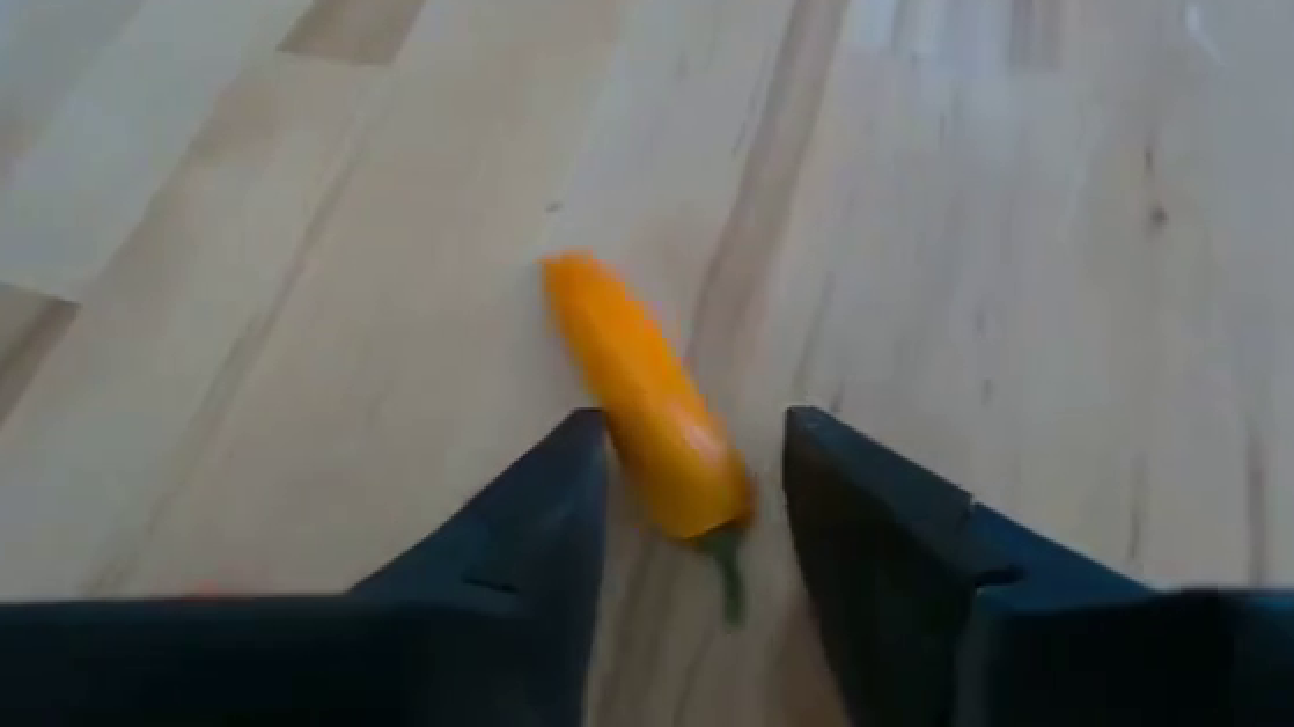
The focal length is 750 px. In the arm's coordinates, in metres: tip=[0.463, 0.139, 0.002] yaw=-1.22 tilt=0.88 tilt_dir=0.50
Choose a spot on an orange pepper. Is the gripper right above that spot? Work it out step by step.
Orange pepper: pixel (684, 468)
Going straight down, the gripper lands at: (712, 440)
Offset right in the picture ≈ -0.004 m
Offset up in the picture ≈ -0.005 m
Picture right, in the arm's axes = (cos(yaw), sin(yaw)) = (cos(-1.22), sin(-1.22)) = (0.344, -0.939)
Picture up, in the arm's axes = (-sin(yaw), cos(yaw)) = (0.939, 0.344)
Move = offset right × picture right + offset up × picture up = -0.004 × (0.344, -0.939) + (-0.005) × (0.939, 0.344) = (-0.006, 0.002) m
Target = tip + move = (0.463, 0.139) + (-0.006, 0.002) = (0.457, 0.141) m
Length of the move = √((-0.006)² + 0.002²) = 0.006 m
Lined up (within 0.02 m)? 0.006 < 0.02, so yes
